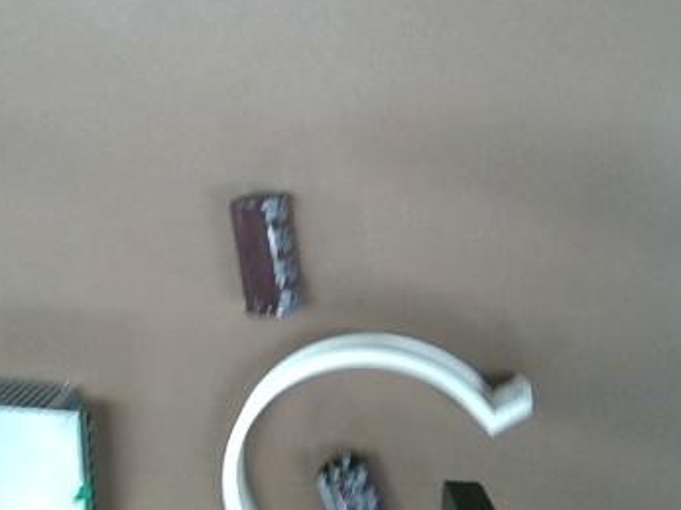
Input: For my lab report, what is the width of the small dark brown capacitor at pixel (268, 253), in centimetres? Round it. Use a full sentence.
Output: The width of the small dark brown capacitor at pixel (268, 253) is 3 centimetres.
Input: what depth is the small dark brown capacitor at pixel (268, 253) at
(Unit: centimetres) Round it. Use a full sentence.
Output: The distance from the camera to the small dark brown capacitor at pixel (268, 253) is 39 centimetres.
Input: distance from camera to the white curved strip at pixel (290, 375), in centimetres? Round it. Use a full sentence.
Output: Looking through the camera, the white curved strip at pixel (290, 375) is about 41 centimetres away.
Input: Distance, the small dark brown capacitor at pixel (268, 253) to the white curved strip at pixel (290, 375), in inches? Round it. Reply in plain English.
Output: Straight-line distance, the small dark brown capacitor at pixel (268, 253) to the white curved strip at pixel (290, 375): 3 inches.
